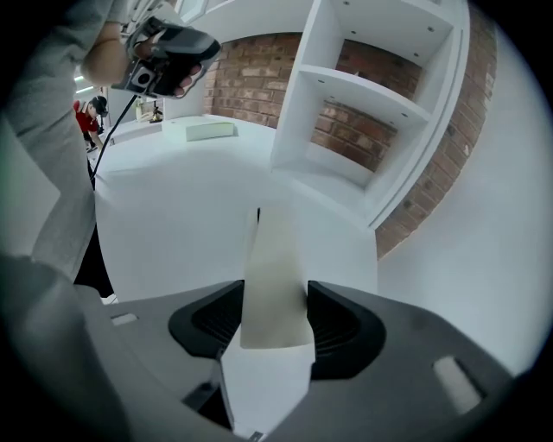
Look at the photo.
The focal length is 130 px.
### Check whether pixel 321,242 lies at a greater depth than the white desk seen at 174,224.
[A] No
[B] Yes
[B]

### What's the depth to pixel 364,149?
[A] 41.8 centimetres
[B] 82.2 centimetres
[A]

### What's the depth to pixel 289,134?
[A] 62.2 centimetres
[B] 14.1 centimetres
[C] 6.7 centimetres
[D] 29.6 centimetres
[D]

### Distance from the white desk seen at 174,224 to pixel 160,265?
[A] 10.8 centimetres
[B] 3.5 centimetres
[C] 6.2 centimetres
[C]

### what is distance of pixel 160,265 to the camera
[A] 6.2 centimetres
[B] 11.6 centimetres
[B]

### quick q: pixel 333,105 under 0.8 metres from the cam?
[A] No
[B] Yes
[B]

